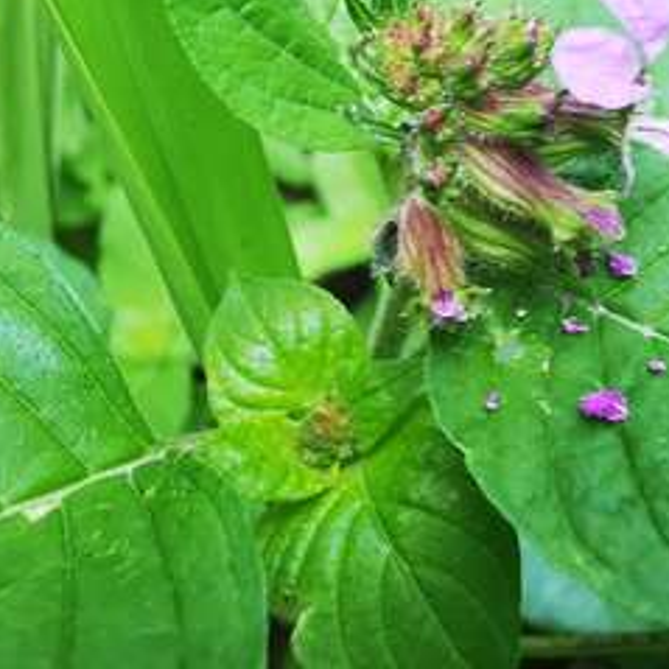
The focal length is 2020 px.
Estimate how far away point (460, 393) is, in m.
0.11
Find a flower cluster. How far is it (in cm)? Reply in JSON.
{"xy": [513, 132], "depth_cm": 11.7}
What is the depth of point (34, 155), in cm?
15.9
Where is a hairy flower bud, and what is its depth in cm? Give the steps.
Location: (538, 194)
Edges: (460, 152), (620, 236)
Span in pixels = √((620 - 460)² + (236 - 152)²) = 181 px
Actual span ≈ 1.0 cm
Depth = focal length × actual span / span in pixels = 2020 × 1.0 / 181 = 11.2 cm
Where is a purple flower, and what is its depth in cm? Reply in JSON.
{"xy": [625, 51], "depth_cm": 11.2}
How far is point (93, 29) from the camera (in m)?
0.13
